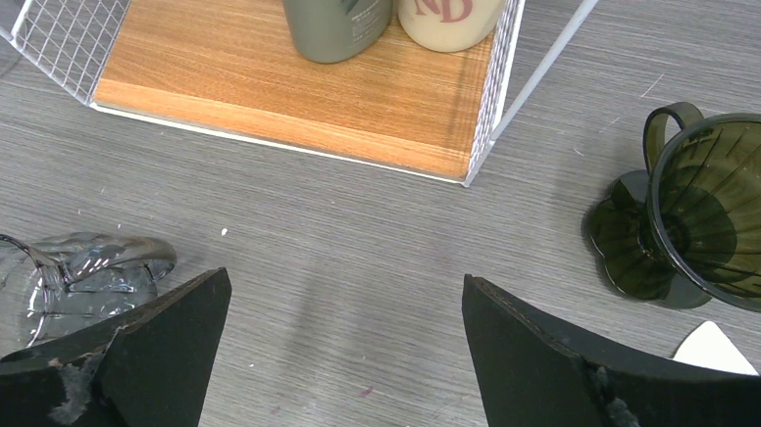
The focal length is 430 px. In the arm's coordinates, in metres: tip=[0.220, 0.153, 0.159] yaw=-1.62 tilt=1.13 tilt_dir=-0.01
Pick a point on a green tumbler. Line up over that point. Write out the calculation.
Green tumbler: pixel (676, 224)
Where the gripper would land: (363, 313)
Offset right in the image ≈ 0.213 m
Offset up in the image ≈ 0.060 m
Image right, in the arm's axes = (cos(yaw), sin(yaw)) = (cos(-1.62), sin(-1.62)) = (-0.049, -0.999)
Image up, in the arm's axes = (-sin(yaw), cos(yaw)) = (0.999, -0.049)
Move = offset right * image right + offset up * image up = 0.213 * (-0.049, -0.999) + 0.060 * (0.999, -0.049) = (0.050, -0.216) m
New position = tip + move = (0.220, 0.153) + (0.050, -0.216) = (0.270, -0.063) m
Distance to move = sqrt(0.050^2 + (-0.216)^2) = 0.222 m
Lined up before moving (within 0.02 m)? 0.222 >= 0.02, so no
